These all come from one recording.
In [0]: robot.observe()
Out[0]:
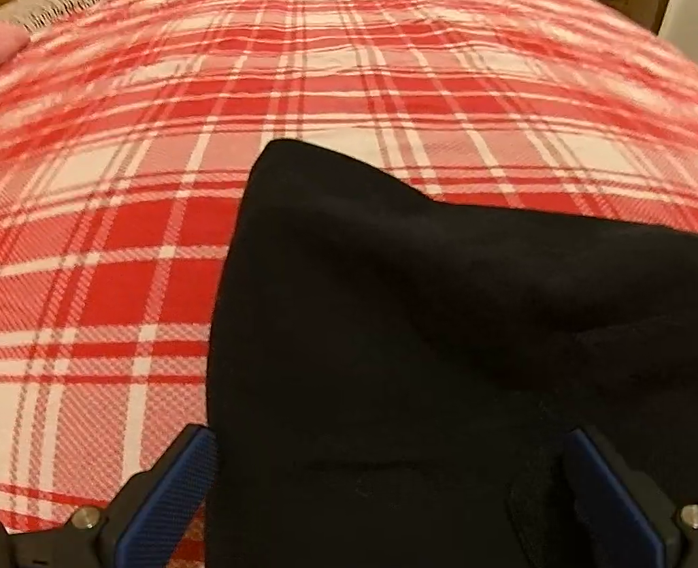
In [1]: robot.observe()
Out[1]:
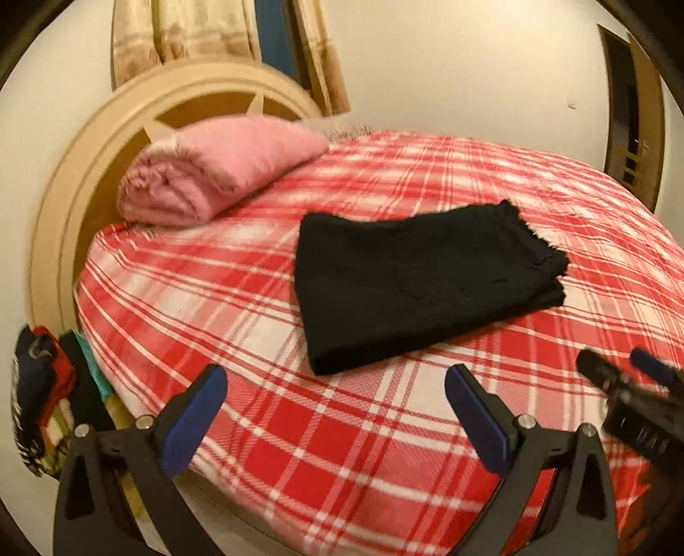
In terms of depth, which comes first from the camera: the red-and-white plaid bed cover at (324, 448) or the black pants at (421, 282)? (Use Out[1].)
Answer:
The red-and-white plaid bed cover.
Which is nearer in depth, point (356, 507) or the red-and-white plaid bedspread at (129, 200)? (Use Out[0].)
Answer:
Point (356, 507).
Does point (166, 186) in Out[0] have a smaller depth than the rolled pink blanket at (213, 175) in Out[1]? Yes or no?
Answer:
Yes.
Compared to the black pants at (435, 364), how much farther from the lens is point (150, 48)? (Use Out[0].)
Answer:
26.5cm.
